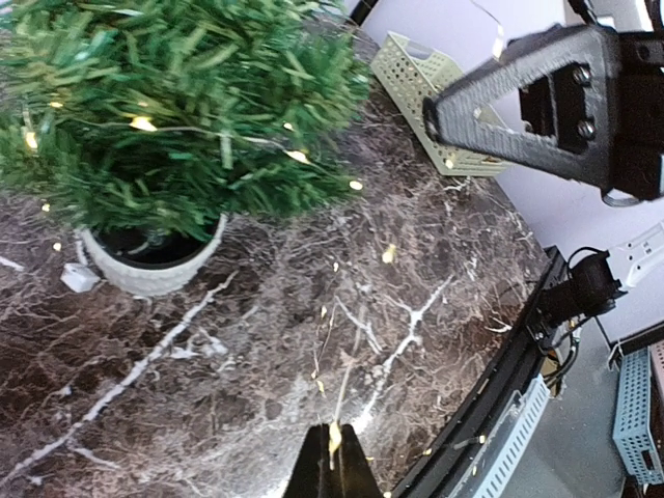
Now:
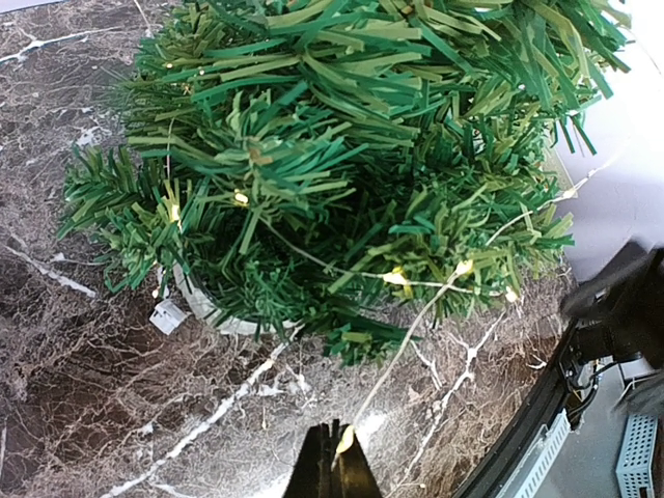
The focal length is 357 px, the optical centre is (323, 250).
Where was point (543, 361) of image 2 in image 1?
[506, 324]
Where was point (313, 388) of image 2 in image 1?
[230, 351]
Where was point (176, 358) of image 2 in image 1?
[92, 322]
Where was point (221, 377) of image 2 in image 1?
[134, 339]
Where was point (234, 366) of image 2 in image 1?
[148, 329]
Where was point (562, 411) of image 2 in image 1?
[538, 376]
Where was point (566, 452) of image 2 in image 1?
[549, 420]
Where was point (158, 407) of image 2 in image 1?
[75, 369]
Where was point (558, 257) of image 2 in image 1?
[515, 221]
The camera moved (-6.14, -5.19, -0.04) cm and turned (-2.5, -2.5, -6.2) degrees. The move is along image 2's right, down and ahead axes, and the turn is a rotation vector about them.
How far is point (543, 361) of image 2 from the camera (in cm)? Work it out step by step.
Same point in image 1: (506, 324)
Lens distortion: too large to triangulate
Estimated depth ≈ 44.3 cm
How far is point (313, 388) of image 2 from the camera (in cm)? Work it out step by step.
Same point in image 1: (230, 351)
Lens distortion: too large to triangulate
Estimated depth ≈ 27.4 cm
